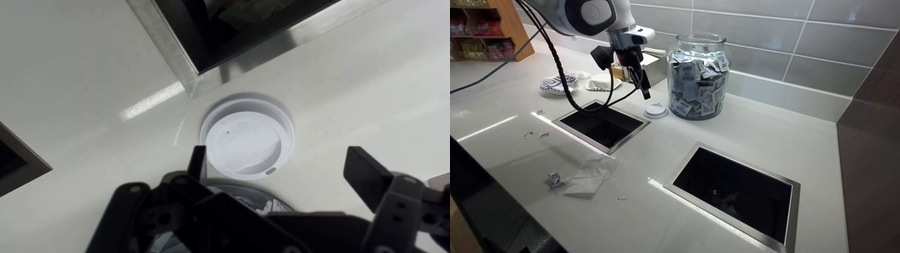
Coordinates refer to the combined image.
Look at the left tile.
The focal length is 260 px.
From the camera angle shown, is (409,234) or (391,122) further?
(391,122)

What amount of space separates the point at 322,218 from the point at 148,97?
0.599 ft

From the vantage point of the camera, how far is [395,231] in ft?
0.25

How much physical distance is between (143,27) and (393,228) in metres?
0.20

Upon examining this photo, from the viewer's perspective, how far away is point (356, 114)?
0.23 meters

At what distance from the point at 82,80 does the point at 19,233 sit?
0.881 ft

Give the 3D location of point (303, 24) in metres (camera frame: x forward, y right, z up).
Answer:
(0.192, 0.057, 0.076)

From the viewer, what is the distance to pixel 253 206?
0.826 ft

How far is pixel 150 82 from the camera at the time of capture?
22.4cm

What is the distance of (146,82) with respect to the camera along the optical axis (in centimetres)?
22.4

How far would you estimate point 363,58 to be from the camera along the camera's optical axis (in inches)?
7.97

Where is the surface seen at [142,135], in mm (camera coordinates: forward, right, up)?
(253, -83, -8)

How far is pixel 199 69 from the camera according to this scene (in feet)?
0.70

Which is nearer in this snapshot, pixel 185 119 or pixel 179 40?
pixel 179 40

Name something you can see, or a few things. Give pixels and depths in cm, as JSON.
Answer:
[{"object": "jar", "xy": [246, 195], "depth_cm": 26.2}, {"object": "white plastic cup lid", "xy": [246, 144], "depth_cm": 25.1}]

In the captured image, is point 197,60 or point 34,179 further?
point 34,179

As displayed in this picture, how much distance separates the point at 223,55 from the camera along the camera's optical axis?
0.712 ft

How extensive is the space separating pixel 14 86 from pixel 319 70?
0.27m
